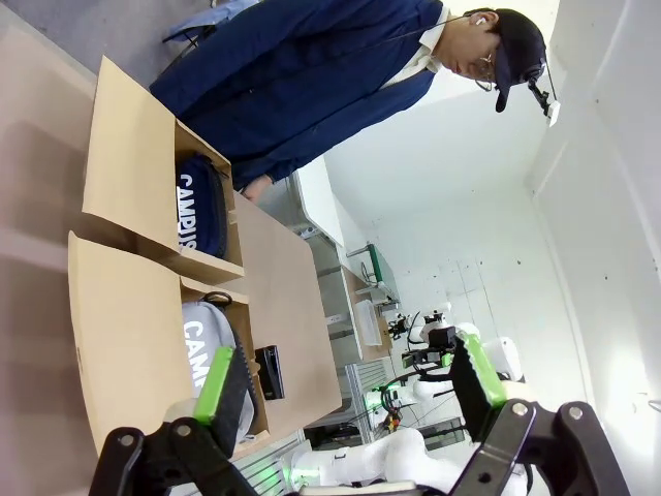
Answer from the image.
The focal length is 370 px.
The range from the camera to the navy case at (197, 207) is 61 cm.
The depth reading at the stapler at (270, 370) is 77 cm.
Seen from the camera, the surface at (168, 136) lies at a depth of 53 cm.
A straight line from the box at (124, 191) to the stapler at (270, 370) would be 51 cm long.
